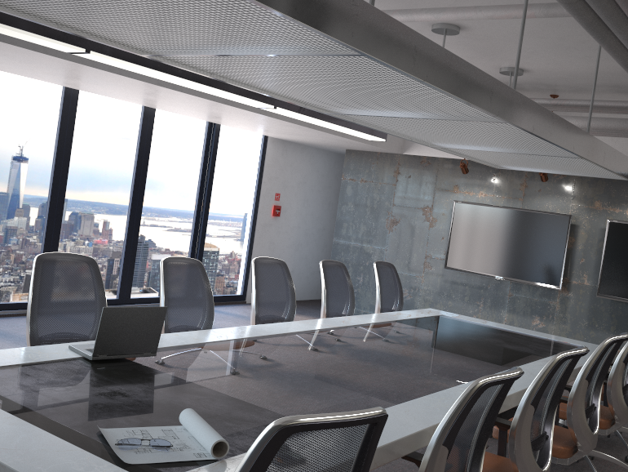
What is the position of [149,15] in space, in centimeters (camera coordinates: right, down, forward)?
(-64, -86, 282)

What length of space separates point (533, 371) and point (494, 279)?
490 cm

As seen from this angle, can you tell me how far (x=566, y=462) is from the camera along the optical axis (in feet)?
14.3

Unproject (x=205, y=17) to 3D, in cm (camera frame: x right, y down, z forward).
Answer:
(-41, -82, 271)

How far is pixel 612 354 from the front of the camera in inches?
175

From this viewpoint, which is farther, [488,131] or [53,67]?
[53,67]

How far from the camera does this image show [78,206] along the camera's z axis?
27.9 ft

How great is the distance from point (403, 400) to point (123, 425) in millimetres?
1489

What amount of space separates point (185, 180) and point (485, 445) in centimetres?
746

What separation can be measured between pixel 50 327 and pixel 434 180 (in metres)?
6.94

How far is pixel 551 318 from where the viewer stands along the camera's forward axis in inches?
362

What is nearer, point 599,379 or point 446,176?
point 599,379

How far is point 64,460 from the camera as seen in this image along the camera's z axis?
2370 millimetres

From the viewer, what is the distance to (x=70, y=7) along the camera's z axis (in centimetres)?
287

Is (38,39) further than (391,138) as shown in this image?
No

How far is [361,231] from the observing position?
35.8ft

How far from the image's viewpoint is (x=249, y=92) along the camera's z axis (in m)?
6.13

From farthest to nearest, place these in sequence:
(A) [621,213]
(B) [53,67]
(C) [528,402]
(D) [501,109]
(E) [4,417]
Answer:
1. (A) [621,213]
2. (B) [53,67]
3. (D) [501,109]
4. (C) [528,402]
5. (E) [4,417]

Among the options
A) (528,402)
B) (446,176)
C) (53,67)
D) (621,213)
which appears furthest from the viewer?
(446,176)

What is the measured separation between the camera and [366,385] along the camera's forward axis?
12.8 ft

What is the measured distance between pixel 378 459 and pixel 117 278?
6.78 m

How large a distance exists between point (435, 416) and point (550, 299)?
625cm

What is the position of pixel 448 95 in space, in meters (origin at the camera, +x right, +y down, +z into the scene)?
(0.67, -0.69, 3.53)
